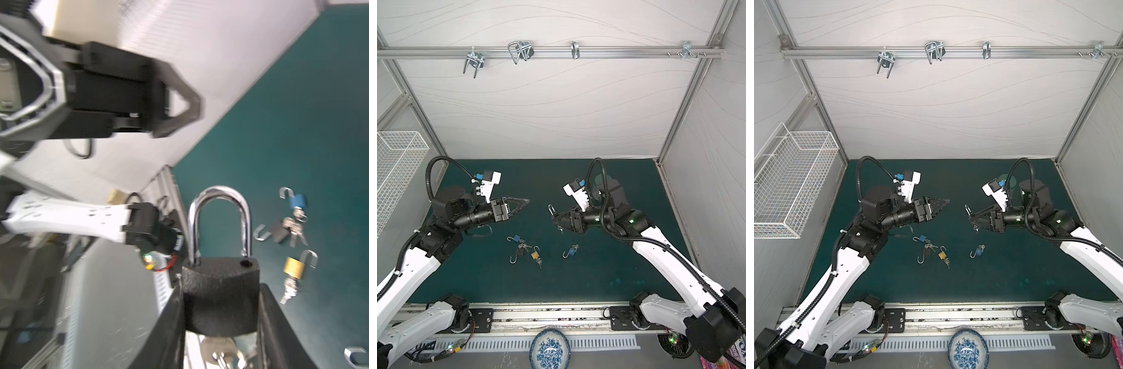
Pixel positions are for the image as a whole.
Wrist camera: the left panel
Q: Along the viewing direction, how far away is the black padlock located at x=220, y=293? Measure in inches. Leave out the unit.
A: 3.2
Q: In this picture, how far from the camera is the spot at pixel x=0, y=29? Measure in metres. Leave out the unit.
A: 0.120
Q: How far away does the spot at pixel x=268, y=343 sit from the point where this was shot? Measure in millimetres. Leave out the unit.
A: 68
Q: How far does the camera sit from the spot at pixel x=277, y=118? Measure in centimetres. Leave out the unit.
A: 50.4
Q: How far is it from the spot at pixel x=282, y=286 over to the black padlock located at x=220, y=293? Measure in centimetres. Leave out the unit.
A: 30.8
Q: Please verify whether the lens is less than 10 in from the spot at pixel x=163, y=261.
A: No
